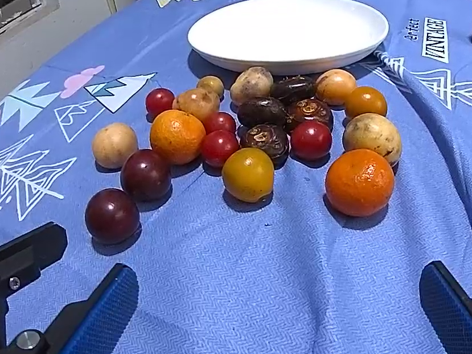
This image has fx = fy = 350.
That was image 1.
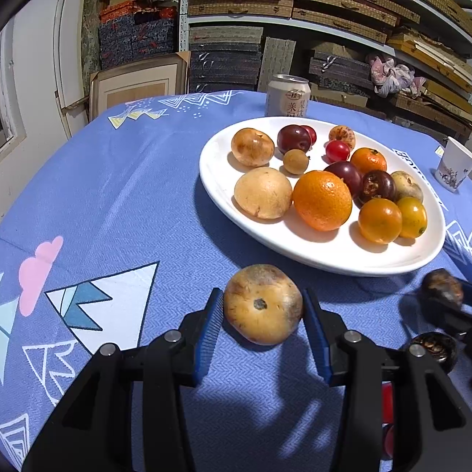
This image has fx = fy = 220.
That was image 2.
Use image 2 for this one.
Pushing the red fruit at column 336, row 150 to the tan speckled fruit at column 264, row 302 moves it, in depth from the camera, closer
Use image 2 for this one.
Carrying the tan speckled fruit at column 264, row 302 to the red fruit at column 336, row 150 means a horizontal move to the right in the frame.
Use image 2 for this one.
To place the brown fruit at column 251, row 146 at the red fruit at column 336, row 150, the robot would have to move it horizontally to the right in the image.
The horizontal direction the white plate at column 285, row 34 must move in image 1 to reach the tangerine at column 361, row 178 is right.
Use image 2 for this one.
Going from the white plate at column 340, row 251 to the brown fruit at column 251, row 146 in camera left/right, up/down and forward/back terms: 7.0 centimetres to the left, 9.8 centimetres up and 3.6 centimetres forward.
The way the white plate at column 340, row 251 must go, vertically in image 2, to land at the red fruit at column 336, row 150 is up.
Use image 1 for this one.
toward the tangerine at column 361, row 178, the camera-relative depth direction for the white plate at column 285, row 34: closer
